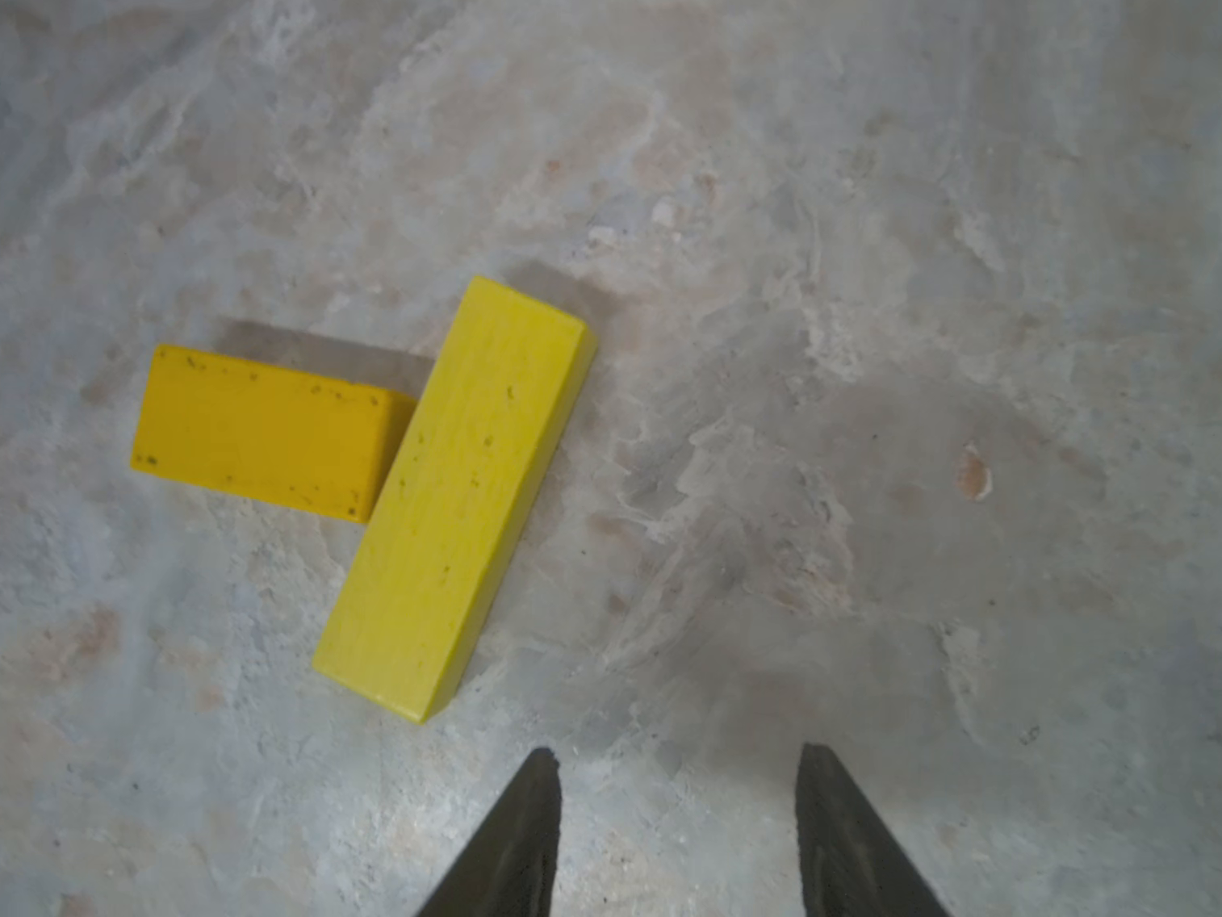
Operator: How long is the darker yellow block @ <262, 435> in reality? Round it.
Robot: 0.06 meters
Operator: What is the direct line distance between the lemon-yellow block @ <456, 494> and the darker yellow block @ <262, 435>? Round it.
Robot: 0.05 meters
